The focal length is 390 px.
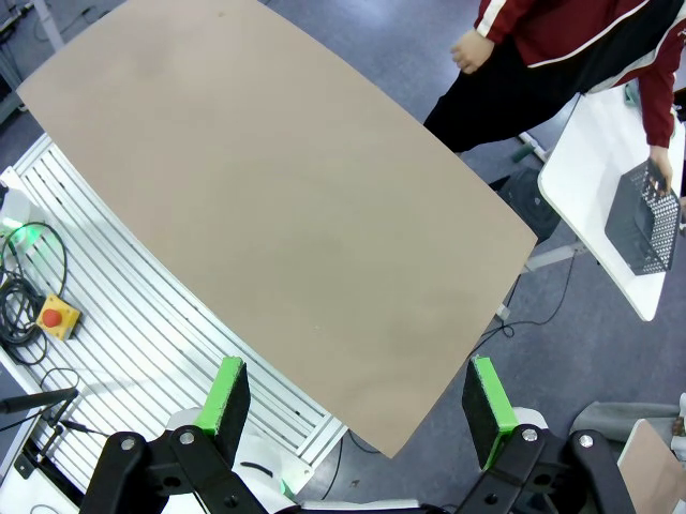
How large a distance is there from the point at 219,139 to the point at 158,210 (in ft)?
0.61

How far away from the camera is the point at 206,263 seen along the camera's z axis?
26.24 inches

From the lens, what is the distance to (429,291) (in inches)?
29.72

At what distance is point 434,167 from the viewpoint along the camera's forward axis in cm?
81.9

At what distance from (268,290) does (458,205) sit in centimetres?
44.0

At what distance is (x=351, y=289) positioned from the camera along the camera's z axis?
0.72 m

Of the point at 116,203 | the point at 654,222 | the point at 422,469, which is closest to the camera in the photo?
the point at 116,203

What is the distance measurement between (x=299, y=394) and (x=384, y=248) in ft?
1.16

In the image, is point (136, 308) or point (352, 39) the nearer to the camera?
point (136, 308)

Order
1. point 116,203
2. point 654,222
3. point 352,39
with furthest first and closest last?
point 352,39 → point 654,222 → point 116,203

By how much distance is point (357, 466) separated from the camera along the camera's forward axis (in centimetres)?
149.4

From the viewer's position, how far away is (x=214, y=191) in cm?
69.6

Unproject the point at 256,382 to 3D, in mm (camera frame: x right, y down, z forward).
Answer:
(-183, 246, 770)

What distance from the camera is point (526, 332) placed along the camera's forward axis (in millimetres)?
1789

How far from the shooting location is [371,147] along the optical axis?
0.79m

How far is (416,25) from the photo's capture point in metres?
2.08

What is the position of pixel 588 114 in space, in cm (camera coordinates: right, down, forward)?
(79.9, -49.4, 102.7)

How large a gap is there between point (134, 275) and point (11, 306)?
0.35m

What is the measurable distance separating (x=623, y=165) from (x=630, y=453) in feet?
3.16

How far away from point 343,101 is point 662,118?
2.822ft

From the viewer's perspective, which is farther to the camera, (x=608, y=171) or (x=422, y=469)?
(x=422, y=469)

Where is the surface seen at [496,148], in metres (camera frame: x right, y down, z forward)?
(0.856, -0.656, 2.008)

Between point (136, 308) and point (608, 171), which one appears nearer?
point (136, 308)
